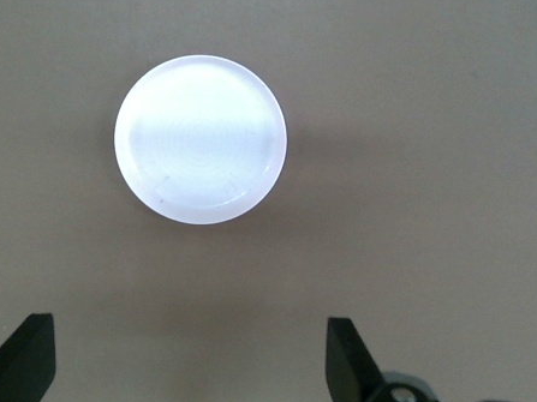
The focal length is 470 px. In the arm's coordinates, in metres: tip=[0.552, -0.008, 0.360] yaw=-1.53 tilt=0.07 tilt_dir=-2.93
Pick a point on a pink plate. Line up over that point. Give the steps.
Pink plate: pixel (200, 139)
Where the gripper would land: (208, 153)
Error right in the picture ≈ -0.009 m
Error up in the picture ≈ 0.015 m
Picture right, in the arm's axes = (cos(yaw), sin(yaw)) = (cos(-1.53), sin(-1.53)) = (0.041, -0.999)
Picture up, in the arm's axes = (-sin(yaw), cos(yaw)) = (0.999, 0.041)
Move = error right × picture right + error up × picture up = -0.009 × (0.041, -0.999) + 0.015 × (0.999, 0.041) = (0.015, 0.010) m
Target = tip + move = (0.552, -0.008) + (0.015, 0.010) = (0.567, 0.002) m
Length of the move = √(0.015² + 0.010²) = 0.018 m
Already lined up (within 0.02 m)? 0.018 < 0.02, so yes
